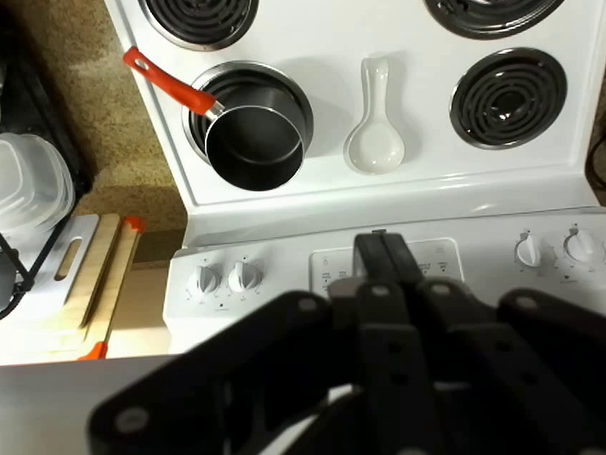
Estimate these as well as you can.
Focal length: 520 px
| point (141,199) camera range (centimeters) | 109.4 |
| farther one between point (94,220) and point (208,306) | point (94,220) |
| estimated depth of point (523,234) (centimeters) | 86.8 |
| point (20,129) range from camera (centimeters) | 90.7 |
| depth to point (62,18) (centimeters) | 83.3 |
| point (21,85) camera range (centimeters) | 85.3 |
